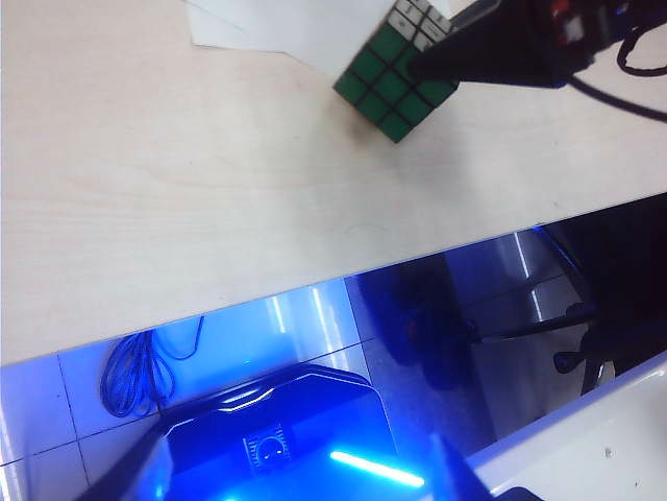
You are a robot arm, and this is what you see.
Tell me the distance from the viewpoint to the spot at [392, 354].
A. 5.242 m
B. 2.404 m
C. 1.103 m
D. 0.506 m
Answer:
C
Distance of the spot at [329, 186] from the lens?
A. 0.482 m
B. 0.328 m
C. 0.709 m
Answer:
B
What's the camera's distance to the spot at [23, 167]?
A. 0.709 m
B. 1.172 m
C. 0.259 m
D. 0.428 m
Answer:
C
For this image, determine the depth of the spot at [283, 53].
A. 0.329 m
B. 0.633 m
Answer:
A
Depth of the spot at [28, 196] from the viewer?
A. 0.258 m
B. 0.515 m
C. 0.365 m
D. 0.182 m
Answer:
A
